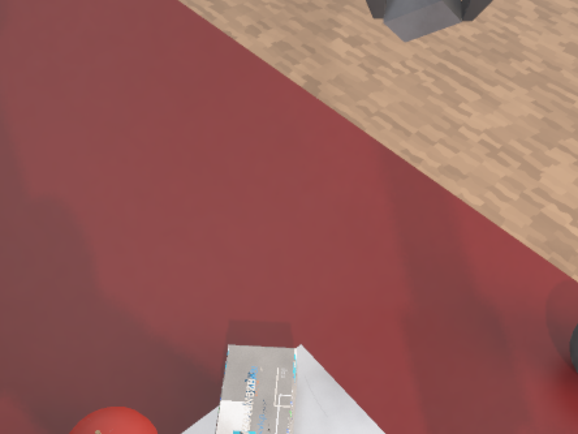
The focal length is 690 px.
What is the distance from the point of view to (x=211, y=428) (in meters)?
0.468

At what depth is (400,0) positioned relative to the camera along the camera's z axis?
41.7cm

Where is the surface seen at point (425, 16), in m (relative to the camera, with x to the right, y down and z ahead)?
(0.083, -0.122, 0.412)

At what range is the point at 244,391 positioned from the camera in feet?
1.461

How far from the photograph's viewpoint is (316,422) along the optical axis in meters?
0.468

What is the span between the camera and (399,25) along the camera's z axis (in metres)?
0.422

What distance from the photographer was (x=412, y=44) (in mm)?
1909

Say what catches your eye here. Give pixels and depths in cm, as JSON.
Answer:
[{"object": "block", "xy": [423, 11], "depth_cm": 40.7}]

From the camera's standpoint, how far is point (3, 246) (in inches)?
22.77

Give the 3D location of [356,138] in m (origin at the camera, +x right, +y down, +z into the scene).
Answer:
(0.064, -0.074, 0.650)

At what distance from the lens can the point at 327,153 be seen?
63.8 cm
